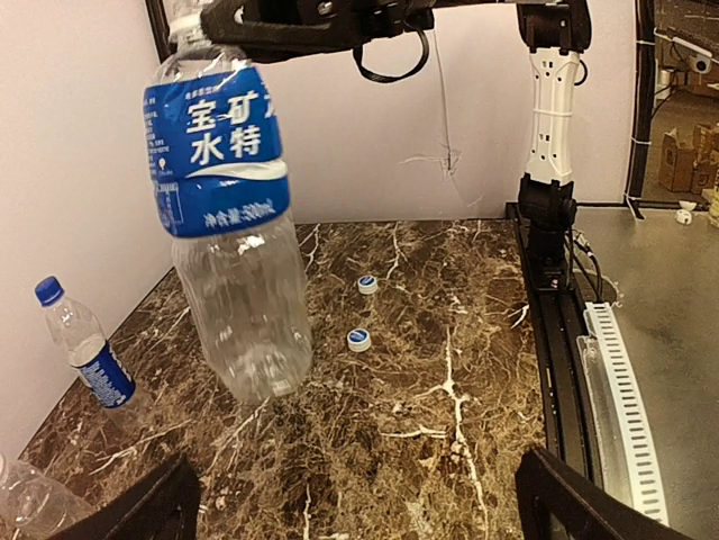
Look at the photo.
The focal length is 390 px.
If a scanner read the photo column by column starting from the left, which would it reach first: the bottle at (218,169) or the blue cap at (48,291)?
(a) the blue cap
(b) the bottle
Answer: (a) the blue cap
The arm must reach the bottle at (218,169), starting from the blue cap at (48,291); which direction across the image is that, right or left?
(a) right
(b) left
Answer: (a) right
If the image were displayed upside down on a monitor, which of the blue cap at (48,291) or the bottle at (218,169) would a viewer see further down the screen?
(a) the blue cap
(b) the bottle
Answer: (b) the bottle
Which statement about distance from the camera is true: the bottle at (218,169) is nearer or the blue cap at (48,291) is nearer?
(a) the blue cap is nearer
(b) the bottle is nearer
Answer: (b) the bottle is nearer
